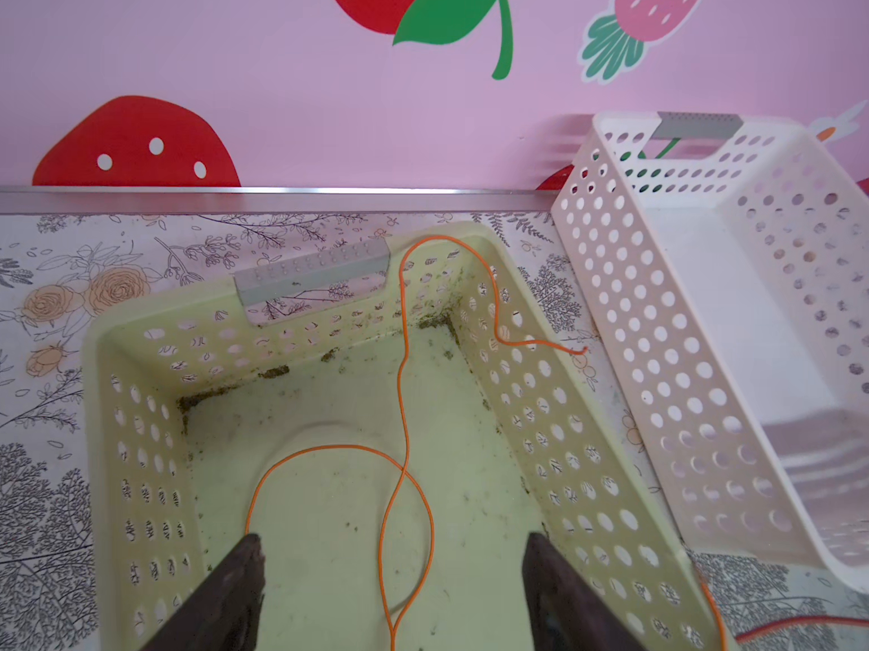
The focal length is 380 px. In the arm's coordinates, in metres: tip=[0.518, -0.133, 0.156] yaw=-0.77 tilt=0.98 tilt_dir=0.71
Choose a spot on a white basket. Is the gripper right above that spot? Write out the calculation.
White basket: pixel (773, 316)
Going straight down, the gripper lands at: (360, 559)
Offset right in the image ≈ 0.360 m
Offset up in the image ≈ 0.172 m
Image right, in the arm's axes = (cos(yaw), sin(yaw)) = (cos(-0.77), sin(-0.77)) = (0.718, -0.696)
Image up, in the arm's axes = (-sin(yaw), cos(yaw)) = (0.696, 0.718)
Move = offset right × image right + offset up × image up = 0.360 × (0.718, -0.696) + 0.172 × (0.696, 0.718) = (0.378, -0.127) m
New position = tip + move = (0.518, -0.133) + (0.378, -0.127) = (0.896, -0.260) m
Distance to move = √(0.378² + (-0.127)²) = 0.399 m
Lined up (within 0.02 m)? 0.399 ≥ 0.02, so no
